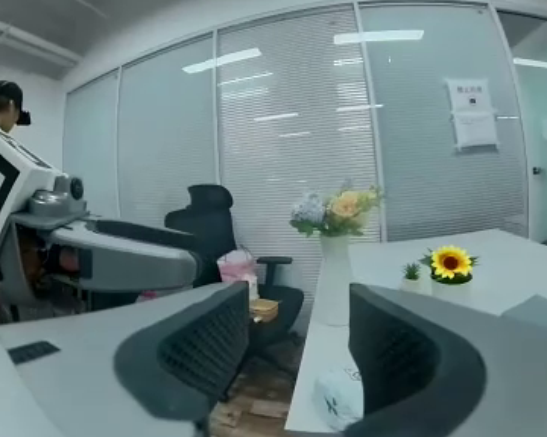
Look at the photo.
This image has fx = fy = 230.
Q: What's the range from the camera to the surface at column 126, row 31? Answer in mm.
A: 1530 mm
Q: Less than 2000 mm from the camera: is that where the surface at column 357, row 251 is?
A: yes
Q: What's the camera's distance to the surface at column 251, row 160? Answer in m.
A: 1.479 m
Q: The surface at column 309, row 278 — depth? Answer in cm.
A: 153.8 cm
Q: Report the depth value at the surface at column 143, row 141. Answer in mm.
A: 1663 mm
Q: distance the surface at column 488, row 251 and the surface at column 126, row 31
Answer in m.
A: 3.074 m
